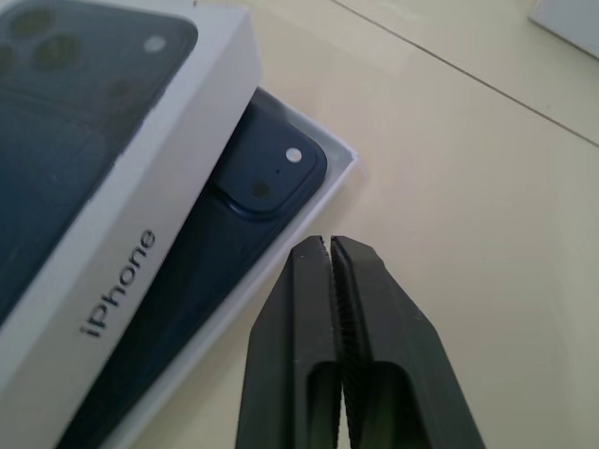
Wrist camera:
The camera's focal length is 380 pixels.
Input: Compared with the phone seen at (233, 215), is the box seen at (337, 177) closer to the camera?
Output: No.
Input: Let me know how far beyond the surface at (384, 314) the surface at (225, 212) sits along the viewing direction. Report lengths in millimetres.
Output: 72 mm.
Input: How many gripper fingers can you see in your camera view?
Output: I can see two gripper fingers.
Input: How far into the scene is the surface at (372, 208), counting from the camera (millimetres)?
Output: 174 mm.
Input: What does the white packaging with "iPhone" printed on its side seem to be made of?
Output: It seems to be made of cardboard.
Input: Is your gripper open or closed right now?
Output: It is closed.
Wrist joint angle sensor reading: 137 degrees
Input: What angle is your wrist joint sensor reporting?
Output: My wrist joint sensor is reporting 137 degrees.
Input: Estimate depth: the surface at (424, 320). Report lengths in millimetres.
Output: 67 mm.
